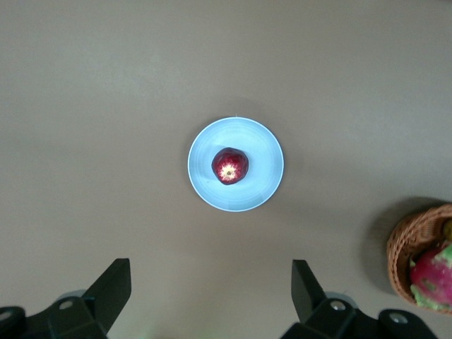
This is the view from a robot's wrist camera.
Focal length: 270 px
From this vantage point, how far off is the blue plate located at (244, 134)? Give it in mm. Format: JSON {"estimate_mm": 576}
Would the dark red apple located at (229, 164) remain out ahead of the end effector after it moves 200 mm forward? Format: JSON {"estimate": true}
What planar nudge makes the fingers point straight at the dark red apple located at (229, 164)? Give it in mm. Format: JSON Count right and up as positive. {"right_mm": 13, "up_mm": 47}
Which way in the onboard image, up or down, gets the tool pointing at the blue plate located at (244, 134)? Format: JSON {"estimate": "up"}
